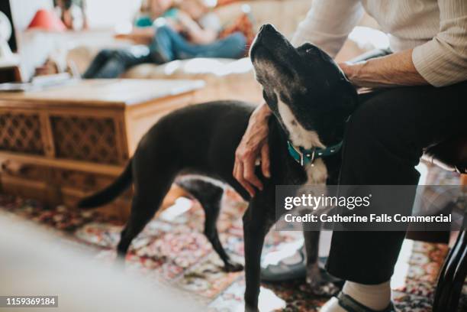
**Question:** How much distance separates the camera from the black dog? (Unit: centimetres)
**Answer:** 113.3 cm or so.

**Question:** Who's farther from the camera here, the dark shoe at (285, 271) or the surface at (400, 141)?
**Answer:** The dark shoe at (285, 271) lies farther out.

**Question:** Determine whether the surface at (426, 14) is positioned at a distance of less than 40 cm from the camera. Yes or no?
**Answer:** no

**Question:** Depth reading at the surface at (149, 200)? (Unit: centimetres)
**Answer:** Around 121.7 cm.

**Question:** What's the z-distance of the surface at (273, 98) from the camera? (Unit: centimetres)
**Answer:** The surface at (273, 98) sits about 100.4 cm away.

